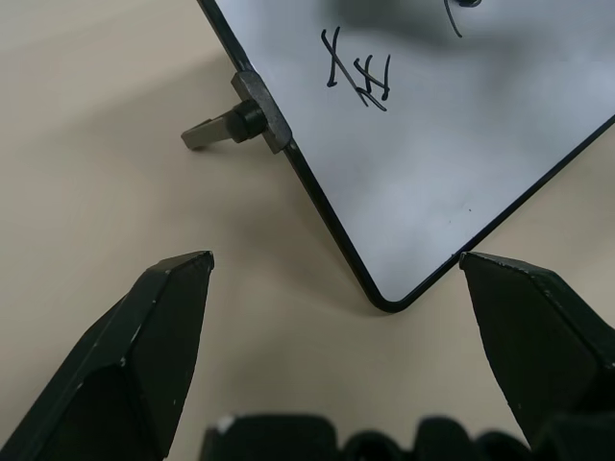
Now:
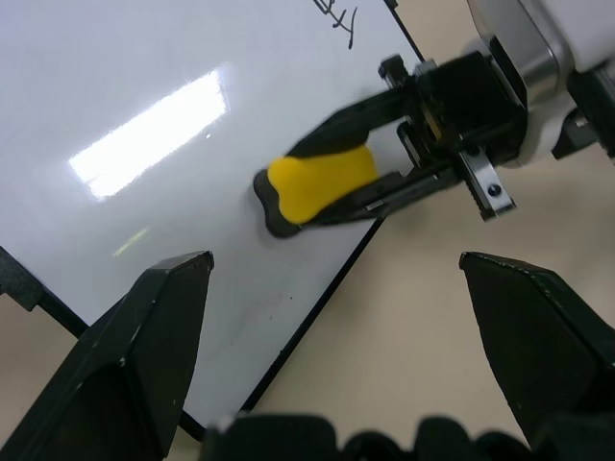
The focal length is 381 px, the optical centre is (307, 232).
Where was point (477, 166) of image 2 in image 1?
out of view
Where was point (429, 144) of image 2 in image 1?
out of view
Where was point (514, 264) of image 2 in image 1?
on the gripper
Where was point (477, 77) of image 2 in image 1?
out of view
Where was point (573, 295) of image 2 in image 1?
on the gripper
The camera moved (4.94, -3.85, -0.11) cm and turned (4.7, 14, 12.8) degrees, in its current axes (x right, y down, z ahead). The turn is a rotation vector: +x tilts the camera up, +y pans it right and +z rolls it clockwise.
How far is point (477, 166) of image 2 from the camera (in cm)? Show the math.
Match in image 1: out of view, so can't triangulate
Depth: about 15.7 cm
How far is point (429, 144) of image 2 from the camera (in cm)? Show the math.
Match in image 1: out of view, so can't triangulate
Depth: about 17.8 cm
